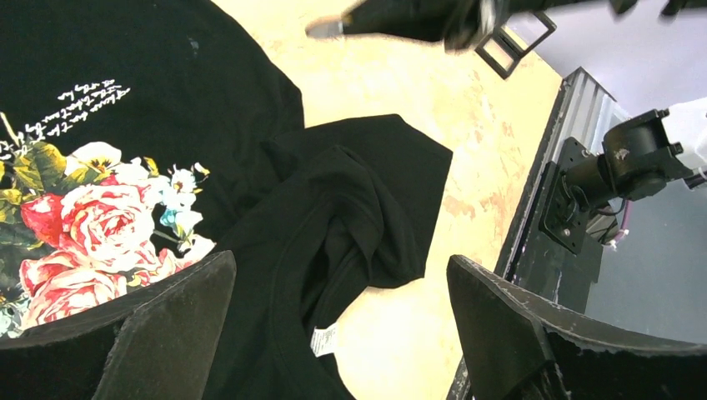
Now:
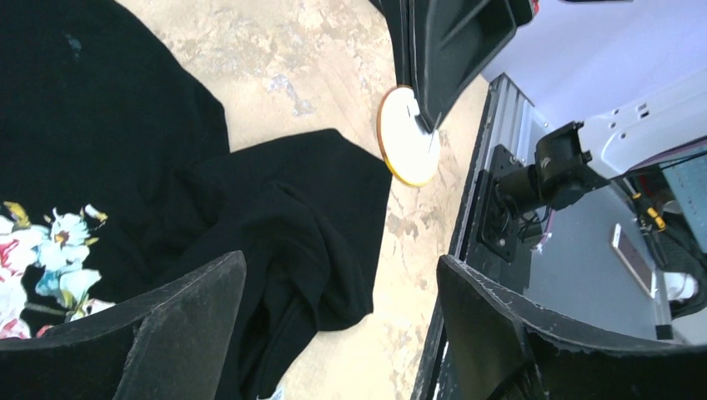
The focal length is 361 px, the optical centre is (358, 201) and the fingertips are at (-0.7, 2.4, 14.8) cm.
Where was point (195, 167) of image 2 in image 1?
[276, 138]
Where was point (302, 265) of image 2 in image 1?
[358, 219]
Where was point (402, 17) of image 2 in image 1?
out of view
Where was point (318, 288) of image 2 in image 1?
[372, 243]
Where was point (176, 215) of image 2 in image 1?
[259, 176]
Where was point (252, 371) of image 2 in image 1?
[312, 305]
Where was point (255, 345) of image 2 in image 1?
[316, 285]
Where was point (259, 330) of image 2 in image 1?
[320, 273]
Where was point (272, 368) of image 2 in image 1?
[328, 308]
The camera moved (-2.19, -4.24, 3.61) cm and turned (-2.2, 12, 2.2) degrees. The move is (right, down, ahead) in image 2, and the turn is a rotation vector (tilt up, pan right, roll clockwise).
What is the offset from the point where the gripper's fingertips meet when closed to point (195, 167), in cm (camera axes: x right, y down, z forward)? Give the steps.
Same point in image 1: (276, 138)
Lens distortion: small
With the camera's turn undone = (276, 138) rotated by (2.2, -12, -2.2) degrees = (187, 123)
Disparity in y = 123 - 167 = -44 px
Pixels from centre = 123 - 201 = -78 px
Depth = (focal length · move down - pixels from centre · move ahead) / disparity = (361 · (-4.24) - (-78) · 3.61) / (-44) = (-1530.64 - (-281.58)) / (-44) = -1249.06 / (-44) = 28.4 cm
Right of the camera = (x - centre x) · depth / focal length = (195 - 358) · 28.4 / 361 = -12.8 cm
Down from the camera = (y - centre y) · depth / focal length = (167 - 201) · 28.4 / 361 = -2.7 cm
From the fingertips = (right, down, depth) - fingertips = (-12.8, -2.7, 28.4) - (-0.7, 2.4, 14.8) = (-12.1, -5.1, 13.6) cm
Between the fingers? no
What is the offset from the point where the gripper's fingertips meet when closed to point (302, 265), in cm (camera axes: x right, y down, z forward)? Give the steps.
Same point in image 1: (358, 219)
Lens distortion: small
With the camera's turn undone = (358, 219) rotated by (2.2, -12, -2.2) degrees = (282, 207)
Disparity in y = 207 - 265 = -58 px
Pixels from centre = 207 - 201 = 6 px
Depth = (focal length · move down - pixels from centre · move ahead) / disparity = (361 · (-4.24) - 6 · 3.61) / (-58) = (-1530.64 - 21.66) / (-58) = -1552.3 / (-58) = 26.8 cm
Right of the camera = (x - centre x) · depth / focal length = (302 - 358) · 26.8 / 361 = -4.2 cm
Down from the camera = (y - centre y) · depth / focal length = (265 - 201) · 26.8 / 361 = 4.8 cm
From the fingertips = (right, down, depth) - fingertips = (-4.2, 4.8, 26.8) - (-0.7, 2.4, 14.8) = (-3.5, 2.4, 12.0) cm
Between the fingers? no
